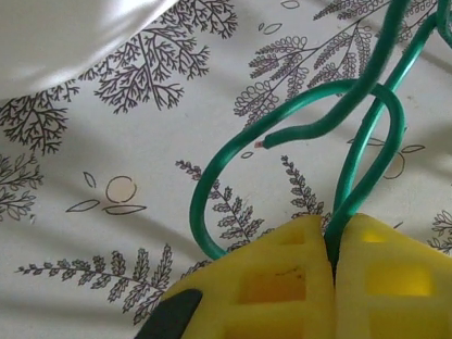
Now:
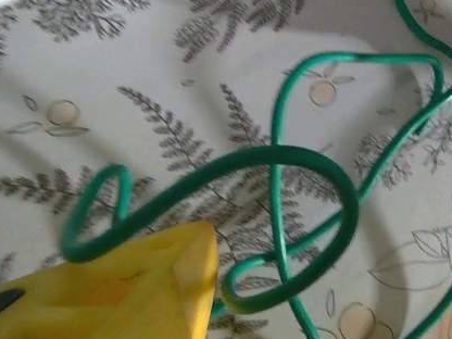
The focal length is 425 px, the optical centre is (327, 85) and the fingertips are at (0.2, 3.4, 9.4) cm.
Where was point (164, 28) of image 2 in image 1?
[223, 96]
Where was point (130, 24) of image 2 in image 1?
[189, 93]
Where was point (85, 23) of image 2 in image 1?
[144, 93]
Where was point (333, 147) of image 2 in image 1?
[403, 225]
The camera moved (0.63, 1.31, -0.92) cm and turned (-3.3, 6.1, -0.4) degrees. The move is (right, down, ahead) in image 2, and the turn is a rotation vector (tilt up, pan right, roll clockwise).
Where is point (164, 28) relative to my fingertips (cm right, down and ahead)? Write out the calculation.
In image 1: (223, 96)
Lens distortion: small
Without the rotation = (223, 96) rotated by (3.3, -6.1, 0.4) degrees = (174, 71)
Parallax in y = 71 - 28 = 43 px
Pixels from centre = 71 - 85 = -14 px
Depth = (focal length · move down - pixels from centre · move ahead) / parallax = (425 · 1.31 - (-14) · (-0.92)) / 43 = (556.75 - 12.88) / 43 = 543.87 / 43 = 12.6 cm
Right of the camera = (x - centre x) · depth / focal length = (164 - 327) · 12.6 / 425 = -4.8 cm
Down from the camera = (y - centre y) · depth / focal length = (28 - 85) · 12.6 / 425 = -1.7 cm
From the fingertips = (right, down, depth) - fingertips = (-4.8, -1.7, 12.6) - (0.2, 3.4, 9.4) = (-5.0, -5.1, 3.2) cm
Would the fingertips close on that exact spot? no
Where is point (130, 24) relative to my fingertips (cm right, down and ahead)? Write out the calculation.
In image 1: (189, 93)
Lens distortion: small
Without the rotation = (189, 93) rotated by (3.3, -6.1, 0.4) degrees = (137, 67)
Parallax in y = 67 - 24 = 43 px
Pixels from centre = 67 - 85 = -18 px
Depth = (focal length · move down - pixels from centre · move ahead) / parallax = (425 · 1.31 - (-18) · (-0.92)) / 43 = (556.75 - 16.56) / 43 = 540.19 / 43 = 12.6 cm
Right of the camera = (x - centre x) · depth / focal length = (130 - 327) · 12.6 / 425 = -5.8 cm
Down from the camera = (y - centre y) · depth / focal length = (24 - 85) · 12.6 / 425 = -1.8 cm
From the fingertips = (right, down, depth) - fingertips = (-5.8, -1.8, 12.6) - (0.2, 3.4, 9.4) = (-6.0, -5.2, 3.2) cm
Would the fingertips close on that exact spot? no
